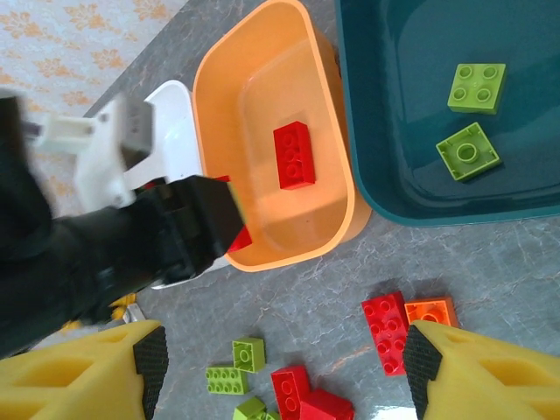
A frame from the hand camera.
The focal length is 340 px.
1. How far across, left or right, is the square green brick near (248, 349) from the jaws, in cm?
The horizontal offset in the image from the tool tip to the square green brick near (248, 349) is 4.1 cm left.
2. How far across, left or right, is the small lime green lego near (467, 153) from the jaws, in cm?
The horizontal offset in the image from the tool tip to the small lime green lego near (467, 153) is 13.5 cm right.
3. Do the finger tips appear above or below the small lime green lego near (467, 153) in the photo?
The finger tips appear below the small lime green lego near (467, 153) in the photo.
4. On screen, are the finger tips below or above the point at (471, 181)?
The finger tips appear below the point at (471, 181) in the image.
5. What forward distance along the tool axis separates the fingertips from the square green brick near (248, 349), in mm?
In the gripper's forward direction, the gap from the tips to the square green brick near (248, 349) measures 210 mm.
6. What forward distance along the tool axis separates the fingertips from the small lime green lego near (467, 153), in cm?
The remaining forward travel before the fingers are even with the small lime green lego near (467, 153) is 17.4 cm.
